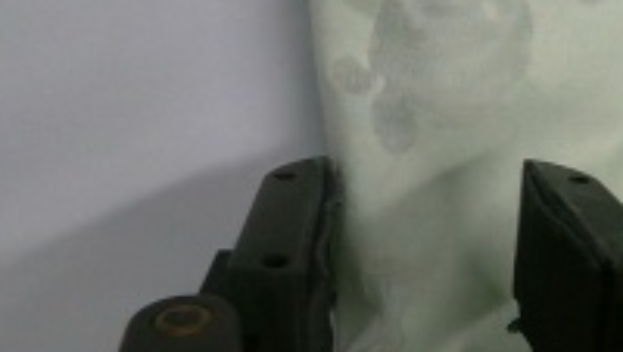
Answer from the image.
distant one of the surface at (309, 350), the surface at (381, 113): The surface at (381, 113).
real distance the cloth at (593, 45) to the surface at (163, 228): 7.5 centimetres.
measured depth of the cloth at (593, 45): 10.9 centimetres.
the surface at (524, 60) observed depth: 10.3 centimetres.
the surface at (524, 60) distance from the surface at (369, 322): 4.7 centimetres.
